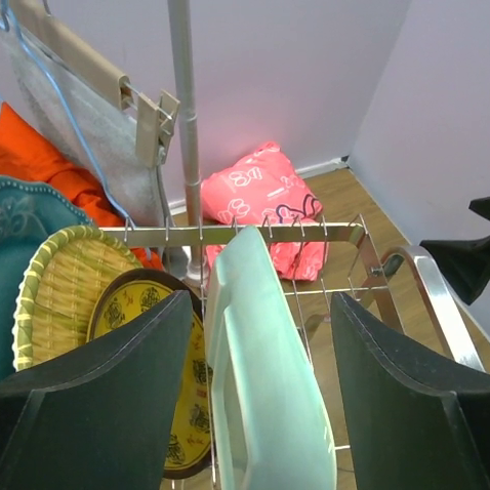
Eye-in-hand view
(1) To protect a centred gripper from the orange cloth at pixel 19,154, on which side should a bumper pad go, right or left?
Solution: Left.
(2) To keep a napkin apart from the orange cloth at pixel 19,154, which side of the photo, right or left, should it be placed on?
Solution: Right.
